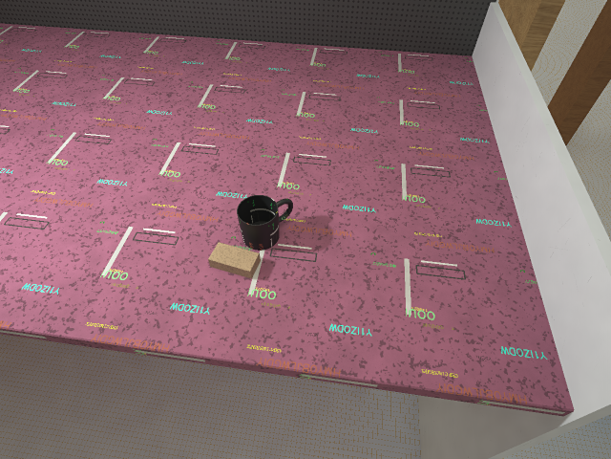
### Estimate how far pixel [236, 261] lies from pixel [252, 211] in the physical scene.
Approx. 0.11 m

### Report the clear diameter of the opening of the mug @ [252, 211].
Approx. 0.07 m

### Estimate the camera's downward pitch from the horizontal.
Approx. 51°

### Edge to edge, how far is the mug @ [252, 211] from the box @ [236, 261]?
Approx. 0.02 m

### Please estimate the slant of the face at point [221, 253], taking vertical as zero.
Approx. 90°

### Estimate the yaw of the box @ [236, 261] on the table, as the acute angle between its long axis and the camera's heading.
Approx. 72°

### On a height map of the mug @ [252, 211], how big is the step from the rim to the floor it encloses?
Approx. 0.07 m

